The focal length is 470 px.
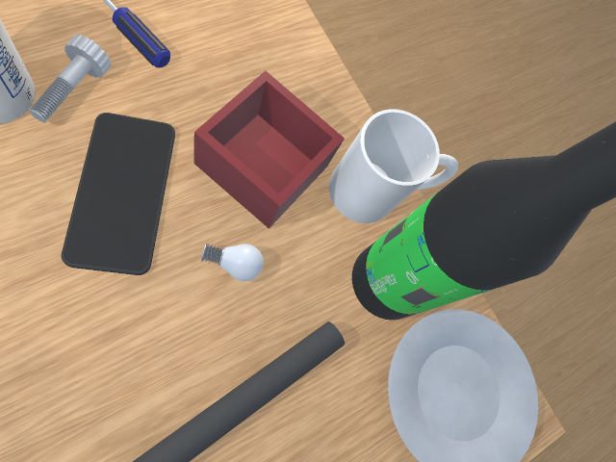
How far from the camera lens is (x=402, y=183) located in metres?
0.381

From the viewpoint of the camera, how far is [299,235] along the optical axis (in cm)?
44.9

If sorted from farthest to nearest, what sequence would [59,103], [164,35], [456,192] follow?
[164,35], [59,103], [456,192]

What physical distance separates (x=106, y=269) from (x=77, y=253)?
2.7 cm

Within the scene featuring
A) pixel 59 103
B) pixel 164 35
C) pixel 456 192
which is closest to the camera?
pixel 456 192

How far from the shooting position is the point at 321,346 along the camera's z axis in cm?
39.6

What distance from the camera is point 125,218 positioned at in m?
0.408

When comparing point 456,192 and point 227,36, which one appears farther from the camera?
point 227,36

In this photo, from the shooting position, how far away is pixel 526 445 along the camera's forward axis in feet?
1.386

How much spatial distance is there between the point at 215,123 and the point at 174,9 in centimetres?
18.3

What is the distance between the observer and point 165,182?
42.7cm

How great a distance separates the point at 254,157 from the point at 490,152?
1.048m

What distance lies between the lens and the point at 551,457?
1093 millimetres

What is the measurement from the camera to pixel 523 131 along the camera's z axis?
138.1 centimetres

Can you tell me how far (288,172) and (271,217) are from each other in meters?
0.066

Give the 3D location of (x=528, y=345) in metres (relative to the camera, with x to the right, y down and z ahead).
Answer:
(0.550, 0.284, 1.170)

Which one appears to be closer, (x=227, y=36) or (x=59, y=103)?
(x=59, y=103)

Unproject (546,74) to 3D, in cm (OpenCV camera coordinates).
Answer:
(74.8, -49.1, 147.5)

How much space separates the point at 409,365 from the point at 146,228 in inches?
10.37

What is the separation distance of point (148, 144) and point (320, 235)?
7.15 inches

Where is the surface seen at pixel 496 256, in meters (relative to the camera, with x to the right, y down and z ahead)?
(0.105, 0.014, 0.263)

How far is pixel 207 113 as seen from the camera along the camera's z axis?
46.7cm
